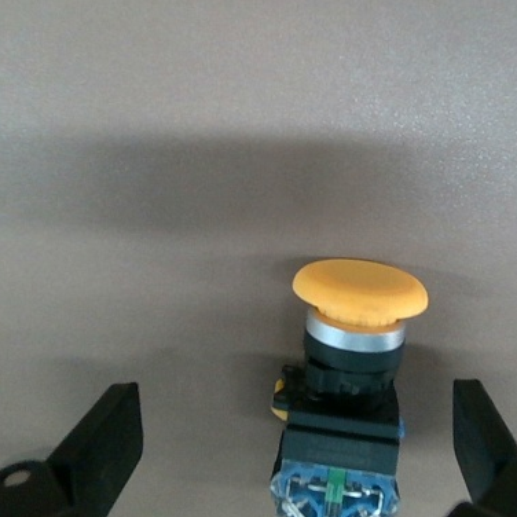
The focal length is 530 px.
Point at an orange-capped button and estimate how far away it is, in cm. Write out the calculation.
Location: (360, 289)
Edge pixels: (296, 294), (428, 294)
Span in pixels = 428 - 296 = 132 px
Physical span ≈ 3.9 cm
Depth = focal length * physical span / span in pixels = 530 * 3.9 / 132 = 15.7 cm
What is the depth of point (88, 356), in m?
0.178
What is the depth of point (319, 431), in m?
0.152
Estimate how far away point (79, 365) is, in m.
0.178
